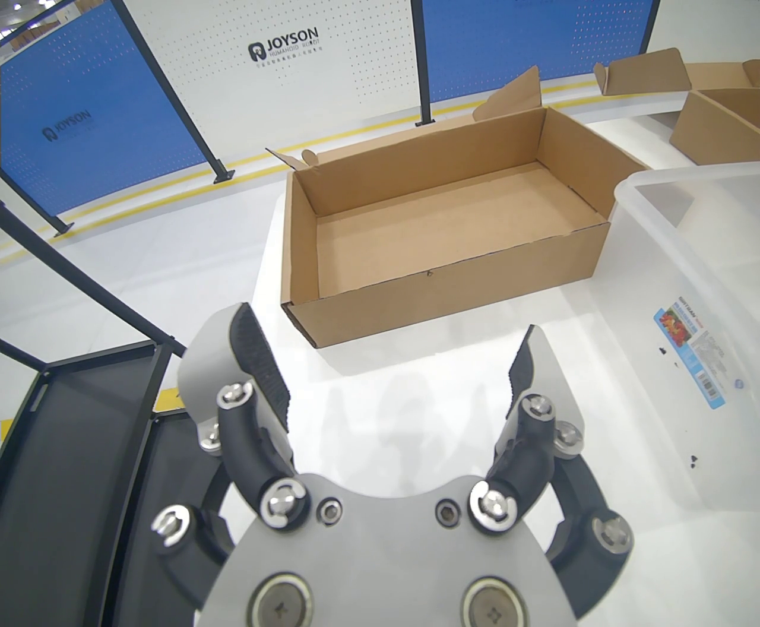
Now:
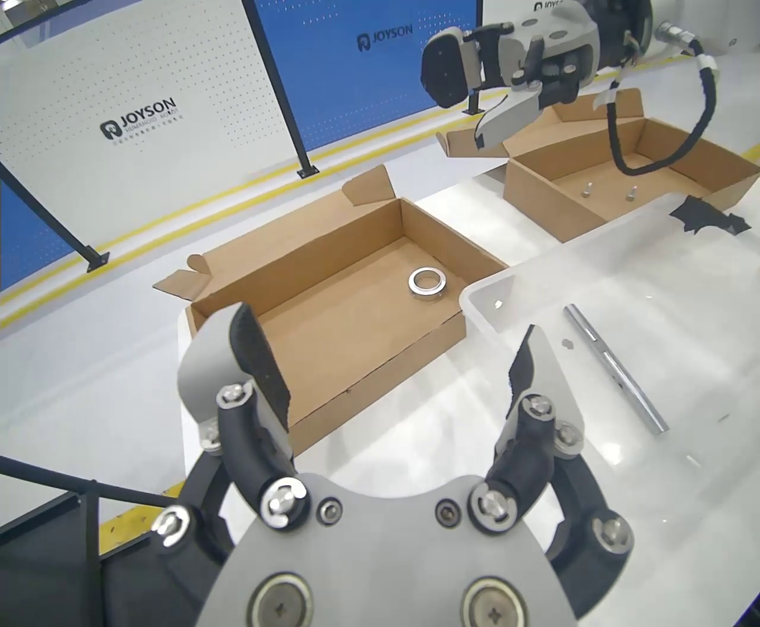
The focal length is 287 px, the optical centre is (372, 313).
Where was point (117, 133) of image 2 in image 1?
[262, 56]
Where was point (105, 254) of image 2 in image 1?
[231, 171]
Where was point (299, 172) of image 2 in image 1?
[417, 123]
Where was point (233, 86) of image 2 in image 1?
[377, 21]
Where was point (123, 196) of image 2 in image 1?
[255, 120]
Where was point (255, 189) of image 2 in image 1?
[373, 133]
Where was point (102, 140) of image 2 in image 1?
[248, 61]
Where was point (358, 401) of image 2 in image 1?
[439, 300]
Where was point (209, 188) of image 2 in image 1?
[331, 125]
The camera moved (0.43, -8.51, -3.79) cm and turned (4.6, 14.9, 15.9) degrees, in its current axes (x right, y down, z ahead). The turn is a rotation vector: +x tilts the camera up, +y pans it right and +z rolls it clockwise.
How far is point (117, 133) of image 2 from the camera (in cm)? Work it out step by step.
Match in image 1: (262, 56)
Lens distortion: too large to triangulate
Depth ~ 123.5 cm
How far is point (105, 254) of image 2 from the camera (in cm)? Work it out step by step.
Match in image 1: (231, 171)
Lens distortion: too large to triangulate
Depth ~ 144.4 cm
